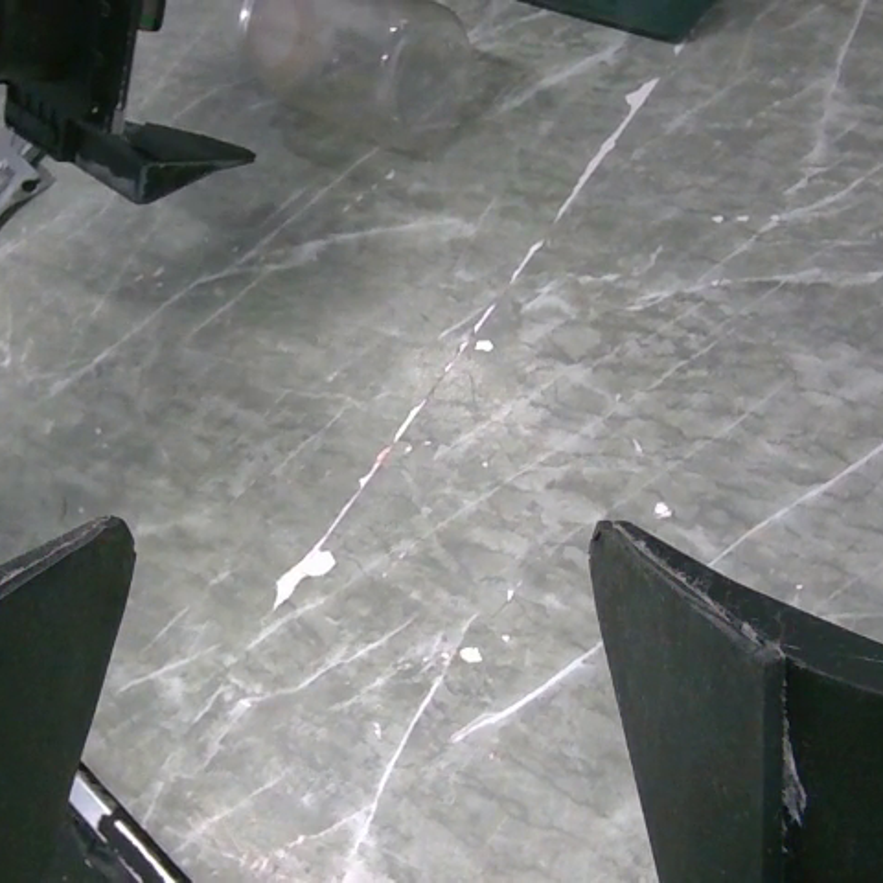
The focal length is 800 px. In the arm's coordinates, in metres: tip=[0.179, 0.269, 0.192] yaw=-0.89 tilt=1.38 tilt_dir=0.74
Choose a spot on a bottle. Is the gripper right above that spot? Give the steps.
Bottle: pixel (363, 63)
Where the gripper would land: (533, 704)
Offset right in the picture ≈ -0.056 m
Offset up in the picture ≈ 0.328 m
Picture right, in the arm's axes = (cos(yaw), sin(yaw)) = (cos(-0.89), sin(-0.89)) = (0.629, -0.777)
Picture up, in the arm's axes = (-sin(yaw), cos(yaw)) = (0.777, 0.629)
Move = offset right × picture right + offset up × picture up = -0.056 × (0.629, -0.777) + 0.328 × (0.777, 0.629) = (0.220, 0.250) m
Goal = tip + move = (0.179, 0.269) + (0.220, 0.250) = (0.399, 0.519) m
Length of the move = √(0.220² + 0.250²) = 0.333 m
Lined up (within 0.02 m)? 0.333 ≥ 0.02, so no
